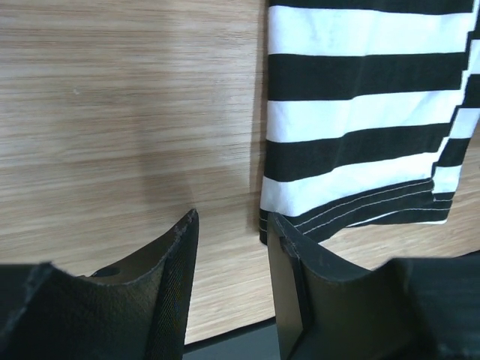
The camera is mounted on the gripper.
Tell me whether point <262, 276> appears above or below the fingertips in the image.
Below
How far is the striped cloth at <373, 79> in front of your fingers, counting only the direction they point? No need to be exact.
About 5 cm
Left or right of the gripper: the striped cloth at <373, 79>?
Right
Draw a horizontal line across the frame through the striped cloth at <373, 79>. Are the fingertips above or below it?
Below
